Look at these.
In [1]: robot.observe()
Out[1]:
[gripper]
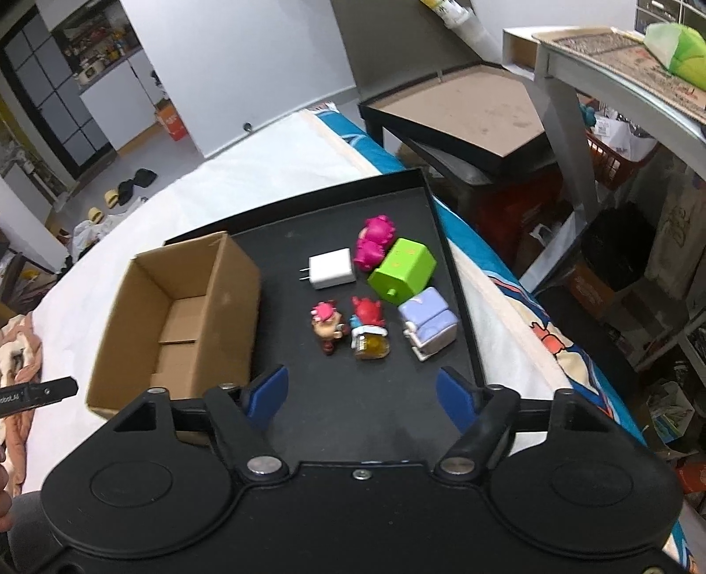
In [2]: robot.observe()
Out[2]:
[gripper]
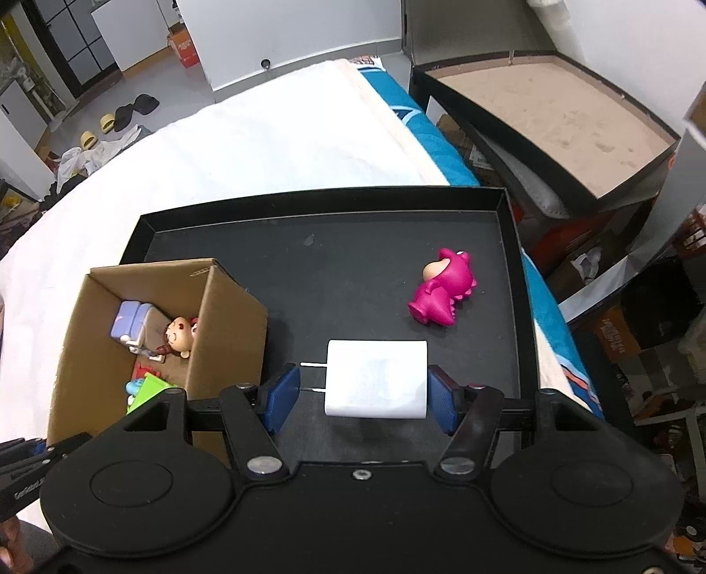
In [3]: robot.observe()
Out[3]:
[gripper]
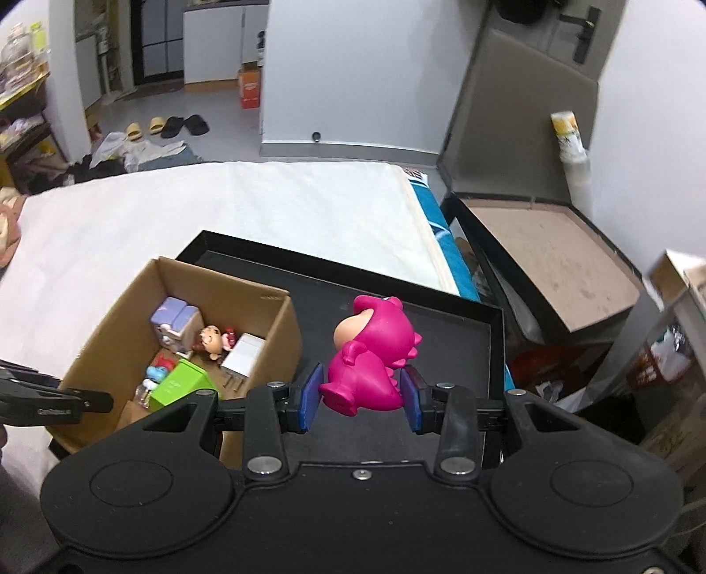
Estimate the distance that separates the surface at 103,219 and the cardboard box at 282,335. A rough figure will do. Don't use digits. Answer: forty-seven centimetres
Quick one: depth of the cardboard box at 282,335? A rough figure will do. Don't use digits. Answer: twenty-six centimetres
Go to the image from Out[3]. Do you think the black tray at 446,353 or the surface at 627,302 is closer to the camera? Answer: the black tray at 446,353
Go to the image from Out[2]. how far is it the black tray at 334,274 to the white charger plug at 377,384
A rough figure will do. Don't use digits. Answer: nineteen centimetres
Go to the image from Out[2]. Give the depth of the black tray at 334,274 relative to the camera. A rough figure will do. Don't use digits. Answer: thirty centimetres
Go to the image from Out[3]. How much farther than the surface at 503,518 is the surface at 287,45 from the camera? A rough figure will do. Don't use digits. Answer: one hundred seven centimetres
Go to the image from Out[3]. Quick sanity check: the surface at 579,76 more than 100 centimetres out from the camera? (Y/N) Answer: N
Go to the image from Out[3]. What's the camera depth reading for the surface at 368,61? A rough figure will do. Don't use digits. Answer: one hundred twenty-three centimetres
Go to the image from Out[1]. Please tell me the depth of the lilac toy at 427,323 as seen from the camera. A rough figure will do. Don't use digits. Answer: twenty-nine centimetres
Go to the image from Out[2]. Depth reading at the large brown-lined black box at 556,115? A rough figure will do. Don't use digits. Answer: forty-one centimetres
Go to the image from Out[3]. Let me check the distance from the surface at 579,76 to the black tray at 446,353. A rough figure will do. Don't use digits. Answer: eighty-two centimetres
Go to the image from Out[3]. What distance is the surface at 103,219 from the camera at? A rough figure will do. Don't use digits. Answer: forty-five centimetres
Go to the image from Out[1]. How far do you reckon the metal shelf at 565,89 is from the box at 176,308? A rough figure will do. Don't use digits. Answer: fifty-four centimetres
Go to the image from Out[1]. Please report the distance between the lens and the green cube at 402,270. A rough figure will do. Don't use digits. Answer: thirty-one centimetres
